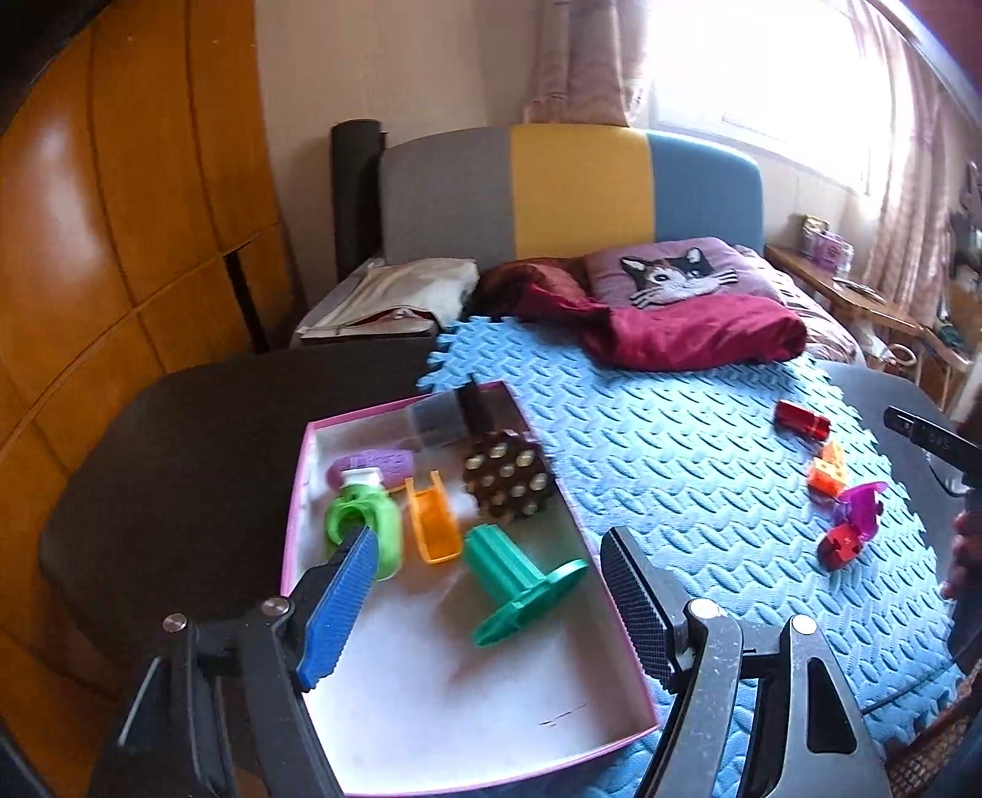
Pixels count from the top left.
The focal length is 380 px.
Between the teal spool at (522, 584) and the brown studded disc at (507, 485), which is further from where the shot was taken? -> The farther one is the brown studded disc.
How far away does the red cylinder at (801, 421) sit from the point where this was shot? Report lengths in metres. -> Its depth is about 0.294 m.
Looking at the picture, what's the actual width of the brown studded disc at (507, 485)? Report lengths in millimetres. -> Somewhere near 56 mm.
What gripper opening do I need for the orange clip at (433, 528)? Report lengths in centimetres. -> About 2.9 cm across.
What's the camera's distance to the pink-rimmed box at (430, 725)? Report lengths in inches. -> 6.2 in or so.
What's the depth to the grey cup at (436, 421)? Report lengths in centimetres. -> Roughly 29.8 cm from the viewpoint.
